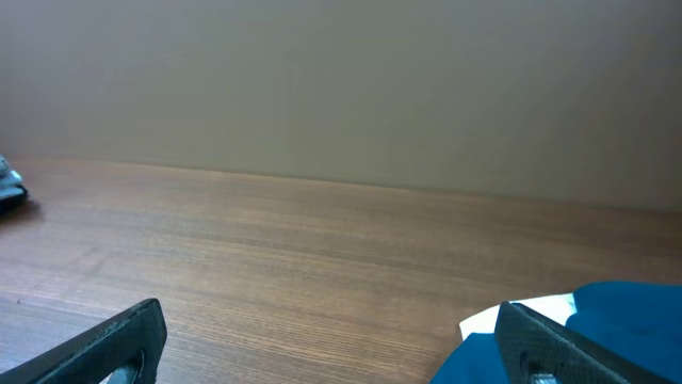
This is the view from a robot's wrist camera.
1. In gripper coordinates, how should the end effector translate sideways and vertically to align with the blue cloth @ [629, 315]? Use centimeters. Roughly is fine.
right by 27 centimetres; down by 17 centimetres
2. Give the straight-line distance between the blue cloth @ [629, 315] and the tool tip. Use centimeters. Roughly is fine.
36 centimetres
